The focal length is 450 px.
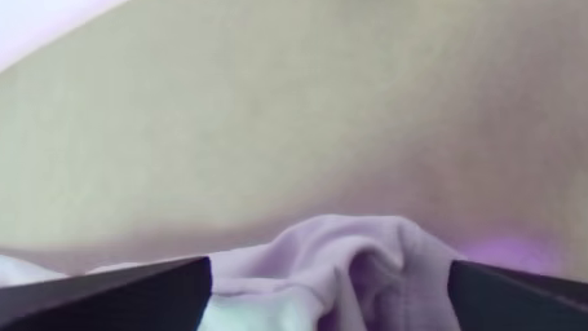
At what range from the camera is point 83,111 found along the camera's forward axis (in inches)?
9.61

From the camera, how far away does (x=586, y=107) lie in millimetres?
119

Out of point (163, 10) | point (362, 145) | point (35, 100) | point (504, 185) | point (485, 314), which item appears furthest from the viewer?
point (35, 100)

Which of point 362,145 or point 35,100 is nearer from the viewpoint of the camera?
point 362,145

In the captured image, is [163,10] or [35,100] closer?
[163,10]

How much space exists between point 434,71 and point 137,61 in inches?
6.01

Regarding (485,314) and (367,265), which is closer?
(485,314)

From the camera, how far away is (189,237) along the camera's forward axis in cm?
19.8

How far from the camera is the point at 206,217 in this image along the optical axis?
7.62 inches

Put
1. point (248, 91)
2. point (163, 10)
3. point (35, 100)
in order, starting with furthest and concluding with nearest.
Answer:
point (35, 100), point (163, 10), point (248, 91)

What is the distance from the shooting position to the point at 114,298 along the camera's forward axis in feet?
0.235

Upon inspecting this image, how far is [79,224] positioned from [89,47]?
0.107m

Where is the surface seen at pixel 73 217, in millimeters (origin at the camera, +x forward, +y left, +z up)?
(248, 136, -32)

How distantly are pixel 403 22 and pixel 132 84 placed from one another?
0.144m

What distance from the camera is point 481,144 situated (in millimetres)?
137

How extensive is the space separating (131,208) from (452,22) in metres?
0.175

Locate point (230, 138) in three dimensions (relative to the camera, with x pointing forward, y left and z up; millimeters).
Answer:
(187, 27, 11)

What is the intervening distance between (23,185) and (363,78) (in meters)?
0.262

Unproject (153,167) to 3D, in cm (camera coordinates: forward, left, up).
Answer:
(21.1, 6.9, -0.1)

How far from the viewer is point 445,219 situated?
0.465 ft

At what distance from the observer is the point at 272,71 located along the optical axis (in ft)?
0.583

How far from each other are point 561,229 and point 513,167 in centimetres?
2.6

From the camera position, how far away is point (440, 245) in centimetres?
13.7
